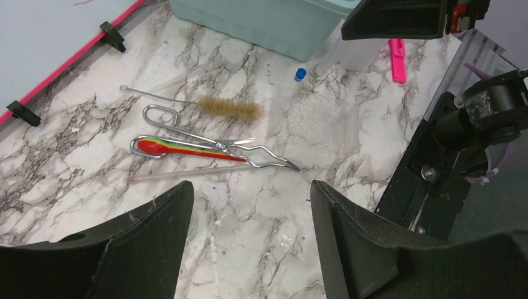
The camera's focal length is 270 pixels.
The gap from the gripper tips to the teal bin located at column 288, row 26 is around 31.6 cm.
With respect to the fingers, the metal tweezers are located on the left.
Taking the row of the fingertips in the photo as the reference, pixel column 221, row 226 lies below it.
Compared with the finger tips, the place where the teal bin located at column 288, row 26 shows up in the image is higher.
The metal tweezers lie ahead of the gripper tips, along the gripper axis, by 16.9 cm.
